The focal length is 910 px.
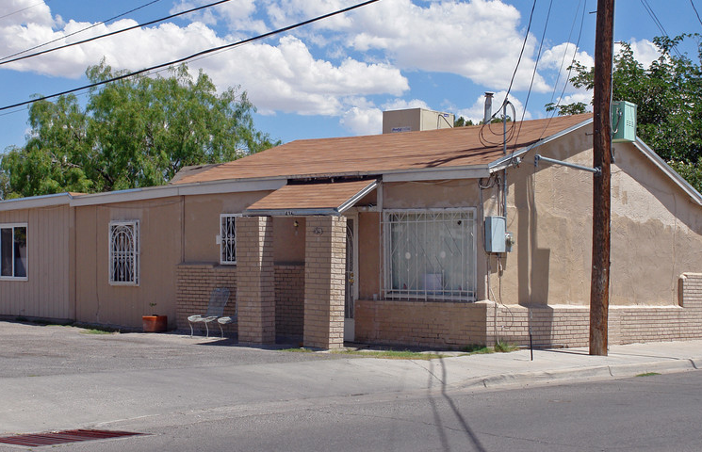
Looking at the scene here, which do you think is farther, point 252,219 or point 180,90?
point 180,90

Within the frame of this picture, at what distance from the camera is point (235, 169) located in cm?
1985

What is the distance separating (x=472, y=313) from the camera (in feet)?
49.1

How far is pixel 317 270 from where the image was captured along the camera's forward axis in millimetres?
14994

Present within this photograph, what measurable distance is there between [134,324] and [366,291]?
6.09 m

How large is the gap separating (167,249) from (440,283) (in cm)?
631

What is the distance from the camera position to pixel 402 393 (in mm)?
11589

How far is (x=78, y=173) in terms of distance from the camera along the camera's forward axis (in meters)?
42.4

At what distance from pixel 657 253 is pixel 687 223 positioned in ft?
4.51

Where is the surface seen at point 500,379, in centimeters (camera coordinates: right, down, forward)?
(203, 208, 1249)

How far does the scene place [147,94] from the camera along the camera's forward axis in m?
44.5

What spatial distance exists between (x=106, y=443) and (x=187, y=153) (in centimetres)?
3648

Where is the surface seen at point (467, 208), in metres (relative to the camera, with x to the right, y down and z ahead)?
(1.94, -0.29, 15.17)

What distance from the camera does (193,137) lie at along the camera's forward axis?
4410cm

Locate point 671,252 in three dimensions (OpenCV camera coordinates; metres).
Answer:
(6.59, 0.55, 18.89)

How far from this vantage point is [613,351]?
52.8ft

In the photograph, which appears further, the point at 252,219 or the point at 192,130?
the point at 192,130

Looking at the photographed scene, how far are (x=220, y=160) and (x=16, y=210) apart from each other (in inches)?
899

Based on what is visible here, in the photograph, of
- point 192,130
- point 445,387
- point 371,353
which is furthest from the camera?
point 192,130

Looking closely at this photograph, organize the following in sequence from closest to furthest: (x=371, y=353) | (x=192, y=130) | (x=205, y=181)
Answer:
(x=371, y=353)
(x=205, y=181)
(x=192, y=130)

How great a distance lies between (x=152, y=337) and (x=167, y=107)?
28.7 metres

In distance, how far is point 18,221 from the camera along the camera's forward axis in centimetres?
2247

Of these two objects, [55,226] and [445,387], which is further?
[55,226]
